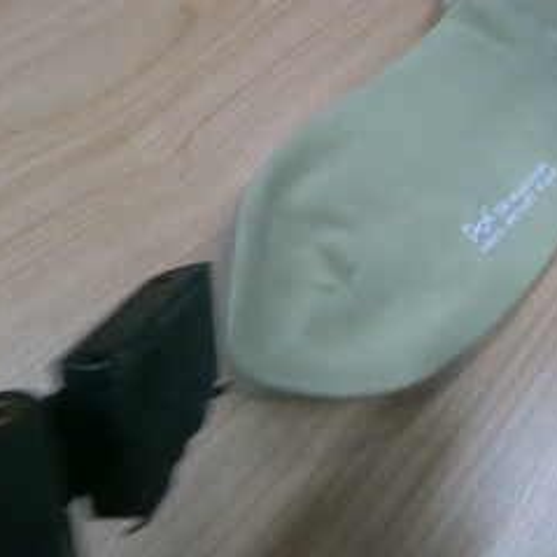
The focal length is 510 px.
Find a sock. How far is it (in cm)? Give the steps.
Position in the image: (422, 222)
Edges: (347, 95), (520, 294)
Size in the image = sqrt((520 - 347)^2 + (294 - 95)^2) = 264 px
True size ≈ 8.4 cm
Depth = focal length * true size / size in the image = 510 * 8.4 / 264 = 16.2 cm
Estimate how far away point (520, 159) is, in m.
0.168
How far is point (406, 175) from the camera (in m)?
0.155
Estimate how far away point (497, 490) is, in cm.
12.6
